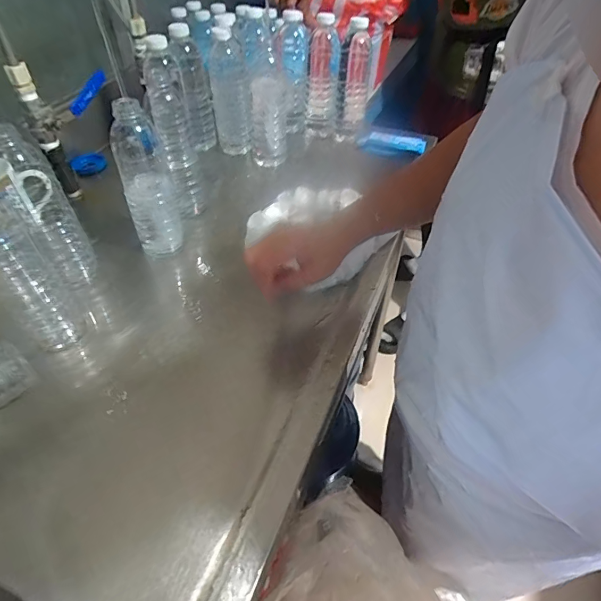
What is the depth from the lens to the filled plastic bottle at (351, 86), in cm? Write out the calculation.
Edges: (359, 16), (349, 142)
Actual size parallel to the image plane ≈ 23.4 cm
Size in pixels = √((359 - 349)² + (142 - 16)²) = 126 px
Focal length ≈ 420 px
Distance = focal length × actual size / size in pixels = 420 × 23.4 / 126 = 78.0 cm
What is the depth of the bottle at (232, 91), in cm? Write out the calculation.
Edges: (220, 26), (239, 155)
Actual size parallel to the image plane ≈ 23.3 cm
Size in pixels = √((239 - 220)² + (155 - 26)²) = 130 px
Distance = focal length × actual size / size in pixels = 420 × 23.3 / 130 = 75.3 cm
